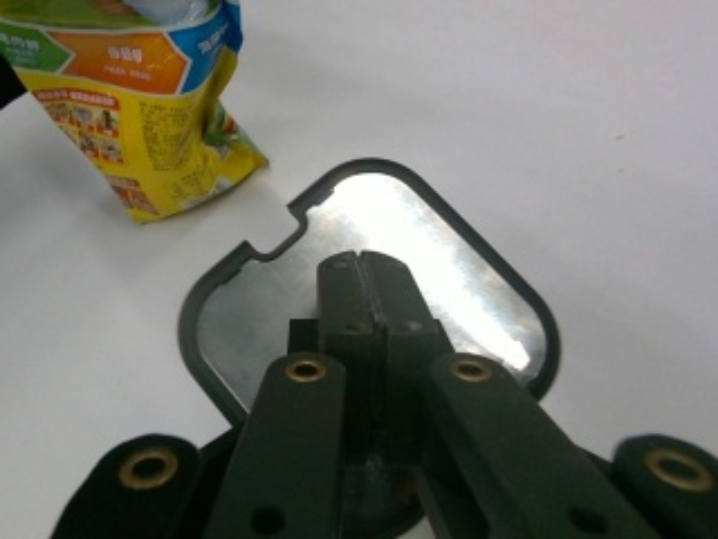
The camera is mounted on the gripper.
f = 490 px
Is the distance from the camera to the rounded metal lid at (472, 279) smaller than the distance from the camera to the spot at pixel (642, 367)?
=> No
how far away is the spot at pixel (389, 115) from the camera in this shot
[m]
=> 0.307 m.
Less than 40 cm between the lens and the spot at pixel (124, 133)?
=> Yes
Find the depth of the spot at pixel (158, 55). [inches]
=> 8.3 in, roughly.
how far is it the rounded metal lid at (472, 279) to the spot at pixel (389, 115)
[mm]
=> Straight line: 129 mm.
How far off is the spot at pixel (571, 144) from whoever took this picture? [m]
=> Approximately 0.262 m.
